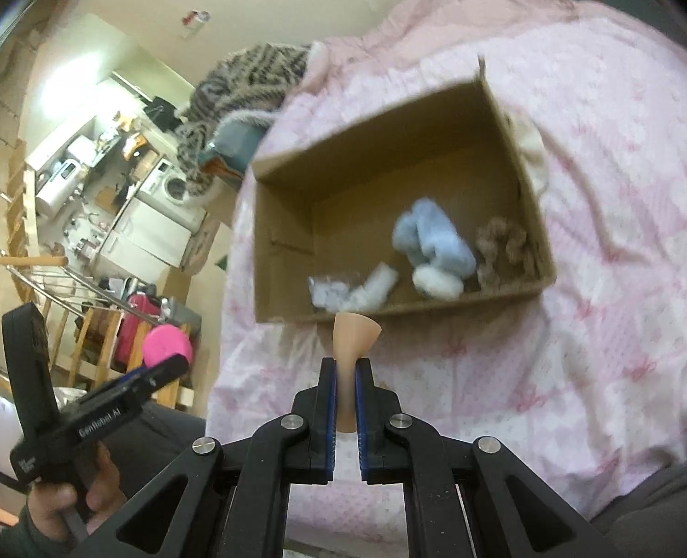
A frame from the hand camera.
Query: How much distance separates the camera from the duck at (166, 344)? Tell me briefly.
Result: Looks like 7.8 in.
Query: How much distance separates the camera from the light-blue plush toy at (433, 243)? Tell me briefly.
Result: Looks like 9.1 in.
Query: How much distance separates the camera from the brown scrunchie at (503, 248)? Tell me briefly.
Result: Looks like 9.7 in.
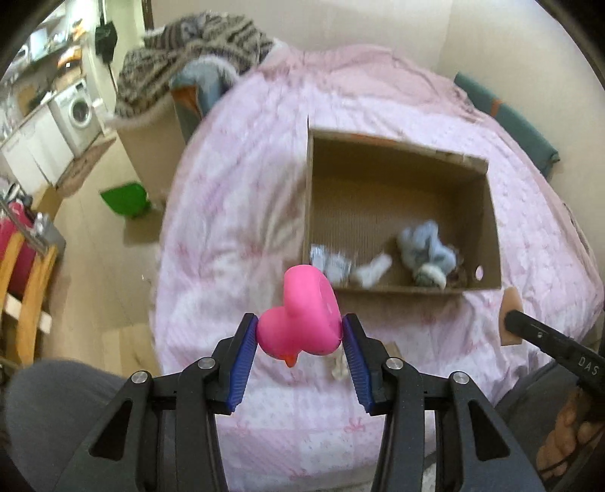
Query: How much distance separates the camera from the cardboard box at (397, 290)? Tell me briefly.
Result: Looks like 9.2 in.
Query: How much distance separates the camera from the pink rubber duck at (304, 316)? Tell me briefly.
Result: Looks like 3.8 in.
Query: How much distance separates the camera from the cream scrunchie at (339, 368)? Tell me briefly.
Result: Looks like 9.8 in.
